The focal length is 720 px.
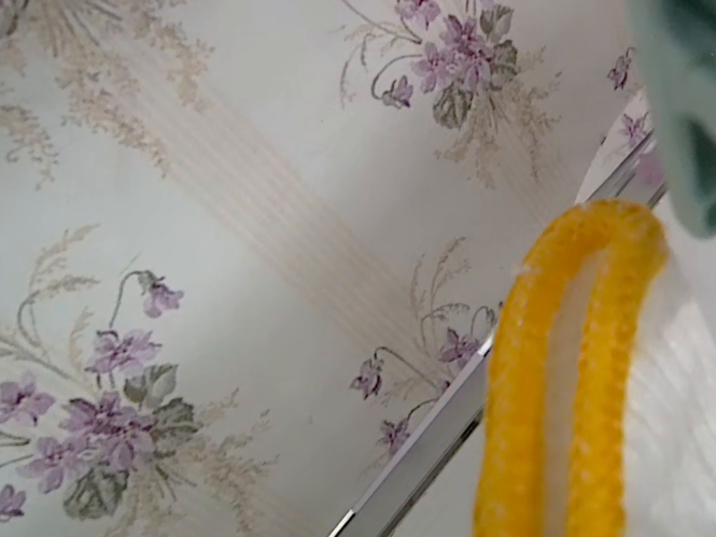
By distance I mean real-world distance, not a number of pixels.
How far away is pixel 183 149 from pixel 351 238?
91 millimetres

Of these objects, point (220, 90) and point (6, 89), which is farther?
point (220, 90)

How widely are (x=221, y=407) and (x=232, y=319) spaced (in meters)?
0.042

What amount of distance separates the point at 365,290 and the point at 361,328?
0.81 inches

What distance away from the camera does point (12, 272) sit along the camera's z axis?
328mm

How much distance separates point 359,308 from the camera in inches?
15.83

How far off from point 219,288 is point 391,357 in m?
0.104

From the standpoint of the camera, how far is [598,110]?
429 mm

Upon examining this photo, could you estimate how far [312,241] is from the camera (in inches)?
14.87

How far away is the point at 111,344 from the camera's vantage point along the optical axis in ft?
1.167

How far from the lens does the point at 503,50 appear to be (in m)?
0.386

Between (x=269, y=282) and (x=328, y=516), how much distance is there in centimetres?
13.6

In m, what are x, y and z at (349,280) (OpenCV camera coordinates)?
(0.000, 0.004, 0.394)

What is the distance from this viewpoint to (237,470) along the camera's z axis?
1.318 ft

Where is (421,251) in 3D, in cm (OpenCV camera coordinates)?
(3.7, -1.0, 40.7)

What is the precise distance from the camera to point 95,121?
31.8cm

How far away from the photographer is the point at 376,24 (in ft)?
1.147

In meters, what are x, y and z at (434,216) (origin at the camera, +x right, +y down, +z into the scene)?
(0.044, -0.027, 0.403)

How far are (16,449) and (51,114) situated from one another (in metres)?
0.131
